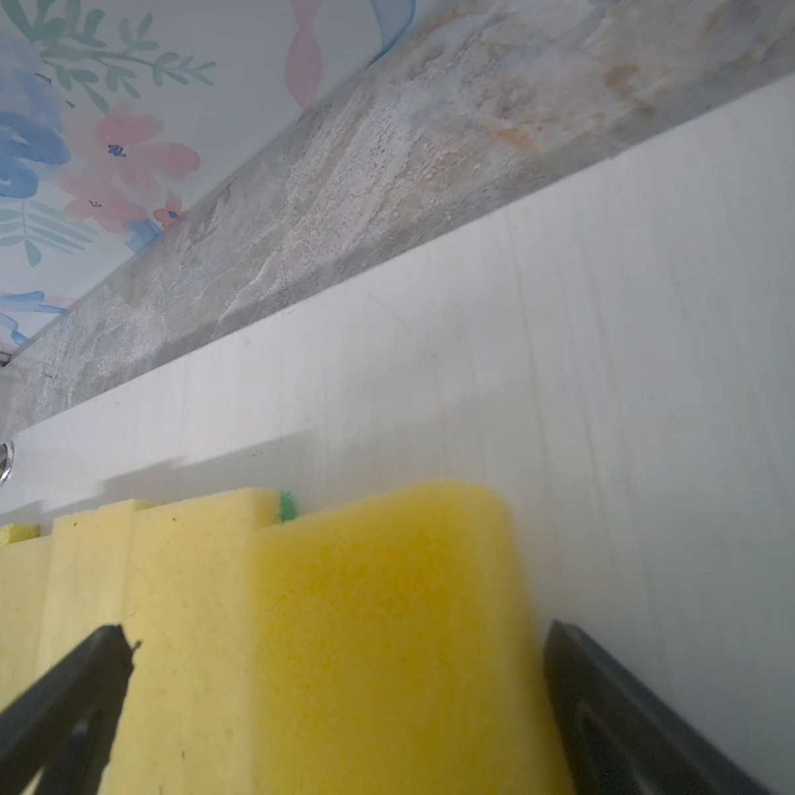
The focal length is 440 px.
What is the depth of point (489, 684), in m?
0.082
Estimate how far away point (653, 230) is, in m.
0.104
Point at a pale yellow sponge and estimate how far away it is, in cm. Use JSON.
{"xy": [394, 672], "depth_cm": 9.2}
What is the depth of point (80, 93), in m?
0.317
